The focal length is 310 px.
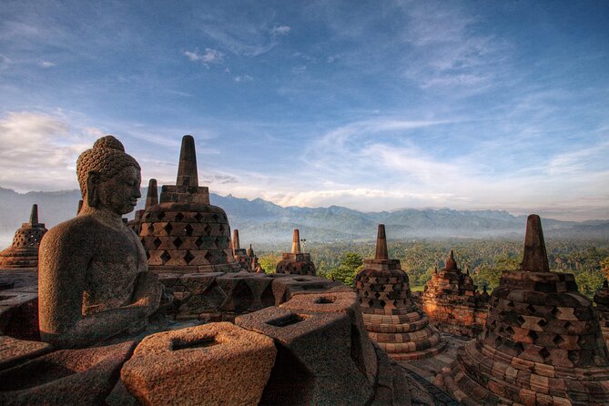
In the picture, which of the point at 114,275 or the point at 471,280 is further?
the point at 471,280

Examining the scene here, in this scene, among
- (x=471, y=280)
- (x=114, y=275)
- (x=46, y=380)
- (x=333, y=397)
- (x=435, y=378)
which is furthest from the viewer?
(x=471, y=280)

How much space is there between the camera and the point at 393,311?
9.34m

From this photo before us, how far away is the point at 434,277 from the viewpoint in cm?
1438

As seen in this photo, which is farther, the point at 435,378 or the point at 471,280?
the point at 471,280

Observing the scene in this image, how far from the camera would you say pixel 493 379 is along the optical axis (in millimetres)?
5309

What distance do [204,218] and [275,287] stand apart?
2447 mm

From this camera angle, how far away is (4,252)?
46.4 ft

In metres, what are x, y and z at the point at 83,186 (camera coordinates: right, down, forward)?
(-1.70, -0.13, 2.41)

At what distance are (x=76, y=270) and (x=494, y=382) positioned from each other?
626 cm

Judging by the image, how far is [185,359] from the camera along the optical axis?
1.44m

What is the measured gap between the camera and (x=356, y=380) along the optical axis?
1.99 m

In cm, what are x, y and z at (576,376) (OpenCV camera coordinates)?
(423, 270, 488)

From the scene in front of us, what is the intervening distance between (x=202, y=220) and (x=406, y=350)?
6716 mm

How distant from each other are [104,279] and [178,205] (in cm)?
346

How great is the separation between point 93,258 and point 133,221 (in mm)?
5505

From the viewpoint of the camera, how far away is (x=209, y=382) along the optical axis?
1.46m

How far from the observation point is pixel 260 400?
5.81ft

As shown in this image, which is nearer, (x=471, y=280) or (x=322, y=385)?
(x=322, y=385)

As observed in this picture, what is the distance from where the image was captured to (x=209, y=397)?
146 cm

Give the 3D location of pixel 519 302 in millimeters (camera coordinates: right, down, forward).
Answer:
(3784, 1756, 5520)

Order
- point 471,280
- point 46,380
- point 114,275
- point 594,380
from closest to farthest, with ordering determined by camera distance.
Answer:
point 46,380, point 114,275, point 594,380, point 471,280

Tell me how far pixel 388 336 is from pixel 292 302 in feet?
24.2
